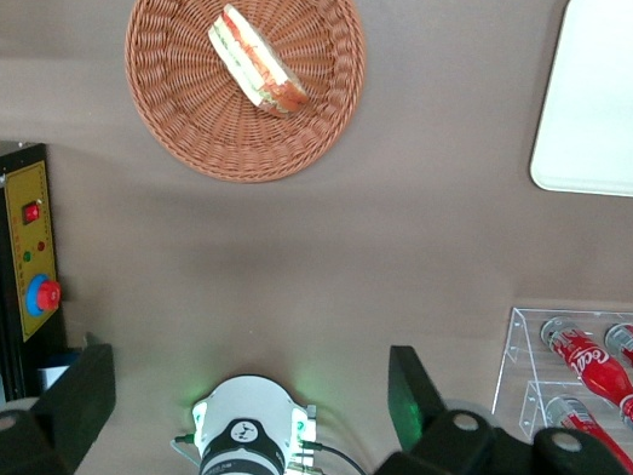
Does a push to the left in the image carry the sandwich toward or away from the red button seen at <49, 295>?
=> toward
To drag the round reddish-brown wicker basket seen at <179, 112> toward the centre of the photo, which way should it be pulled, left or right?
=> right
If the flat cream tray seen at <614, 87> were pushed sideways toward the image's middle, would it go left or right?
=> left
Held up at the same distance, which would hide a larger area of the wall behind it, the round reddish-brown wicker basket seen at <179, 112> or the sandwich?
=> the round reddish-brown wicker basket
When resizing the outline of the round reddish-brown wicker basket seen at <179, 112> to match the sandwich, would a scale factor above 1 be an error?
=> yes
Would 'it's to the left of the red button seen at <49, 295>' be a correct hint for locating the sandwich in this photo?
=> no
